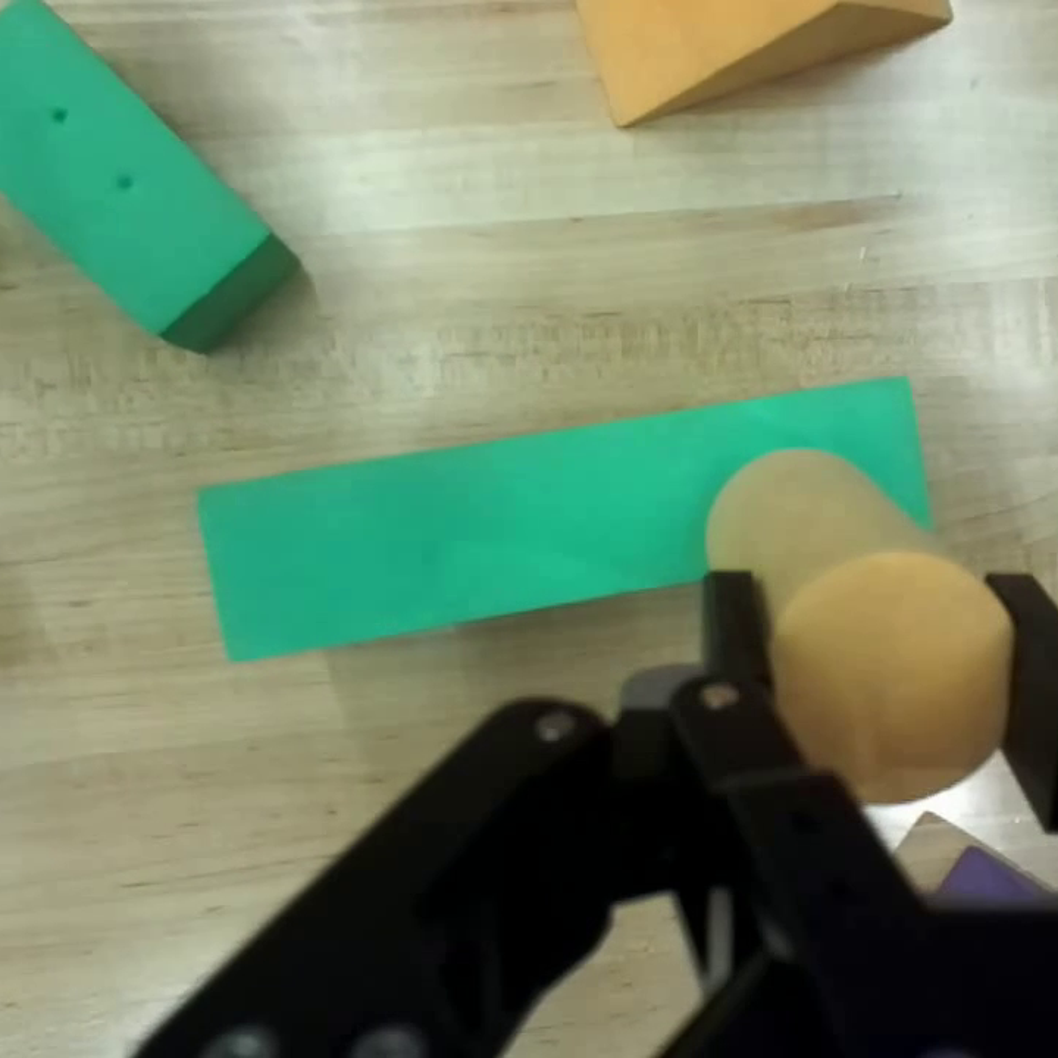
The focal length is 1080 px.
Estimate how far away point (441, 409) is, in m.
0.295
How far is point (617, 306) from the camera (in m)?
0.301
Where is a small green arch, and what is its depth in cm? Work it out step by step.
Location: (102, 169)
Edge pixels: (47, 236), (163, 121)
Size in pixels = sqrt((163 - 47)^2 + (236 - 121)^2) = 163 px
Actual size: about 3.7 cm
Depth = focal length * actual size / size in pixels = 1080 * 3.7 / 163 = 24.5 cm
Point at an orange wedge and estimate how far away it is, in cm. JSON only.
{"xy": [754, 46], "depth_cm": 26.6}
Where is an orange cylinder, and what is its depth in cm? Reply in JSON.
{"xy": [894, 676], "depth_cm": 14.9}
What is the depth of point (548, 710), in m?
0.118
